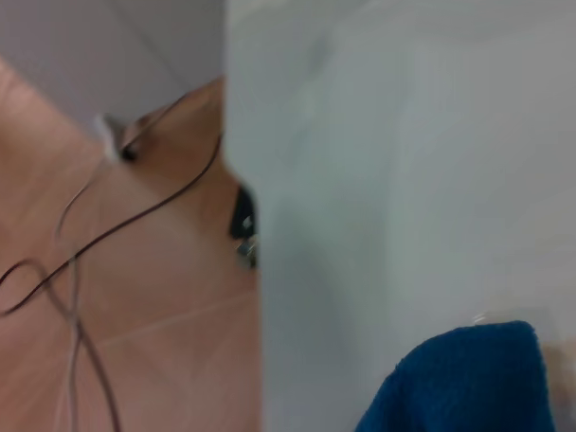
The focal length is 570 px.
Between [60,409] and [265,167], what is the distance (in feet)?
3.818

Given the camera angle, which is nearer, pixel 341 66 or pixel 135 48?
pixel 341 66

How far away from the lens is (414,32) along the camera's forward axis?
0.336m

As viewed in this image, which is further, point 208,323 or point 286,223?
point 208,323

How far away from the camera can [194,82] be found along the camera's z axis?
5.294 feet

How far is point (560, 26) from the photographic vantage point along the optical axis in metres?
0.291

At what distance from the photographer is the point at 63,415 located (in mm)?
1280

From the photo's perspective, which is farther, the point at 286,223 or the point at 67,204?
the point at 67,204

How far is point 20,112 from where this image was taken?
2.128 metres

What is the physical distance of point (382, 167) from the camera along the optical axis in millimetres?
310

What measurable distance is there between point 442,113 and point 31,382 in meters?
1.363

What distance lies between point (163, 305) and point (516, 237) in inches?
45.11

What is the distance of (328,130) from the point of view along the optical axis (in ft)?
1.111

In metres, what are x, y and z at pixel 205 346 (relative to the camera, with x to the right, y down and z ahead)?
(-0.173, 0.272, 1.200)

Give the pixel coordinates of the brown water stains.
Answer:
(569, 356)

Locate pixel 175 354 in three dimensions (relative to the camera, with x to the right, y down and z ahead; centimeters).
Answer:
(-23.8, 29.5, 122.7)

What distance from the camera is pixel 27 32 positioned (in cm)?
136.7

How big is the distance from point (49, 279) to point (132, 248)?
254 millimetres

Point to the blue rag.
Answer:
[463, 389]
